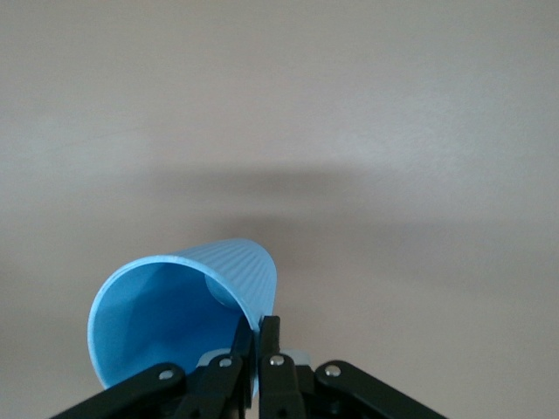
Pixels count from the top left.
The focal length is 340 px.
Which of these two is further from the camera: pixel <488, 269>, pixel <121, 312>?

pixel <488, 269>

depth from camera for pixel <543, 35>

about 0.313 meters

What is the direct line distance between pixel <543, 35> and pixel <394, 374>?

about 0.379 meters

camera to pixel <25, 230> distance pls

about 0.447 meters

For this image, determine the depth of pixel <105, 274>.

about 0.436 meters

Quick sanity check: pixel <394, 374> more than 0.2 meters out from the camera? True or false?

true

